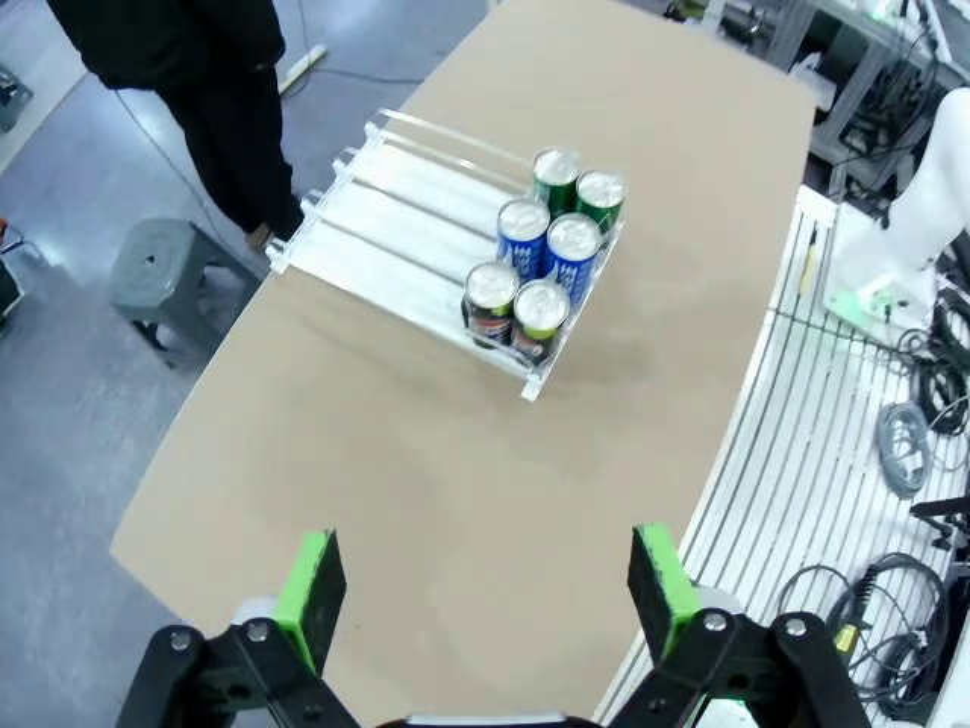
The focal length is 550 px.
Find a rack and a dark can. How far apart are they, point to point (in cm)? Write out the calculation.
Rack: pixel (399, 231), depth ≈ 67.8 cm
Dark can: pixel (540, 302), depth ≈ 51.0 cm
Offset in the image plane ≈ 19.8 cm
Depth offset = 67.8 - 51.0 = 16.8 cm
Straight-line distance = √(offset in the image plane² + depth offset²) = √(19.8² + 16.8²) = 26.0 cm
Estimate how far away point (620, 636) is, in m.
0.524
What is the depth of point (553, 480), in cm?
58.1
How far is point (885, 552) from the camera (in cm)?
65.7
